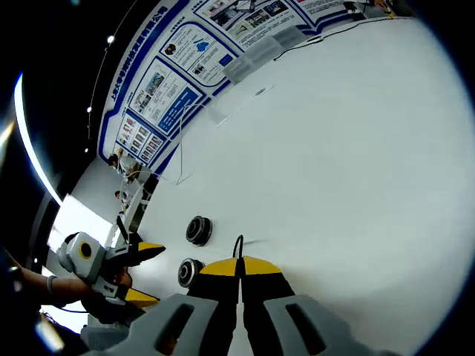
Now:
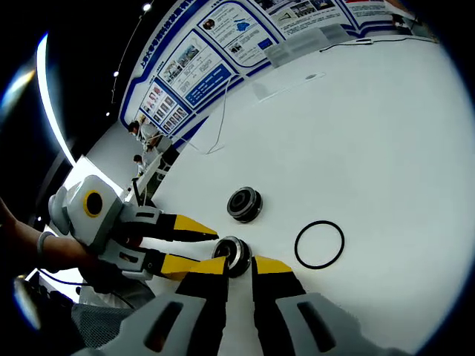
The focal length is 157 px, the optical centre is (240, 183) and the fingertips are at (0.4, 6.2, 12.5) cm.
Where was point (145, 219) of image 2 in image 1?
[121, 252]
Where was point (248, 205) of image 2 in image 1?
[198, 231]
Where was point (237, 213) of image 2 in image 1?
[191, 238]
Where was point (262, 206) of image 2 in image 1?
[212, 229]
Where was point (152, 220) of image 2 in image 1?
[125, 251]
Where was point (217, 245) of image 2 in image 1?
[180, 266]
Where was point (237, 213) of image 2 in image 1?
[192, 239]
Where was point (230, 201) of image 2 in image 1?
[187, 229]
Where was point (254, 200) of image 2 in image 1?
[203, 226]
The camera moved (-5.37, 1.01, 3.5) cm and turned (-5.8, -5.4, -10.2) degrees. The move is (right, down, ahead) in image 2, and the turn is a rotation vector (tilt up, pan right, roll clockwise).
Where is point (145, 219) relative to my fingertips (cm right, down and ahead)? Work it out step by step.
In image 1: (121, 252)
Lens distortion: too large to triangulate
Depth by eye ≈ 15.0 cm
Right of the camera ≈ -10.7 cm
Down from the camera ≈ 4.0 cm
Offset = (right, down, depth) − fingertips = (-10.7, 4.0, 15.0) − (0.4, 6.2, 12.5) = (-11.1, -2.2, 2.5) cm
Between the fingers? no
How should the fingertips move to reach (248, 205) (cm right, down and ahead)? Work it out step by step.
In image 1: (198, 231)
Lens distortion: too large to triangulate
Depth by eye ≈ 17.3 cm
Right of the camera = (x − centre x) × depth ÷ focal length = (248 − 240) × 17.3 ÷ 157 = 0.9 cm
Down from the camera = (y − centre y) × depth ÷ focal length = (205 − 183) × 17.3 ÷ 157 = 2.4 cm
Offset = (right, down, depth) − fingertips = (0.9, 2.4, 17.3) − (0.4, 6.2, 12.5) = (0.5, -3.8, 4.8) cm
Between the fingers? no
